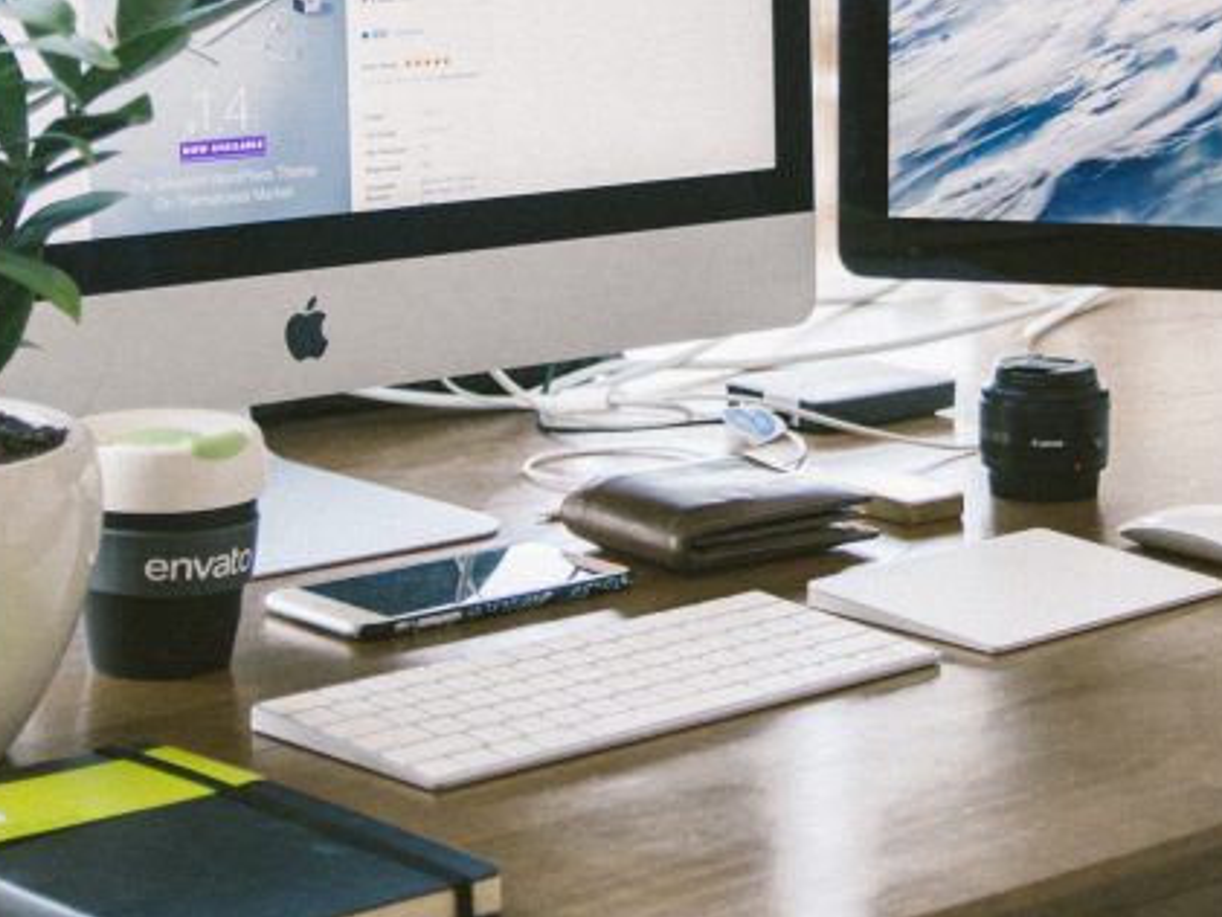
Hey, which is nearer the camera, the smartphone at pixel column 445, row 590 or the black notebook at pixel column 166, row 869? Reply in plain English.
The black notebook, it seems.

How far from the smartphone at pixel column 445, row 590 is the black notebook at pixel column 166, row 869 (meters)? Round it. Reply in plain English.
Just about 0.3 m.

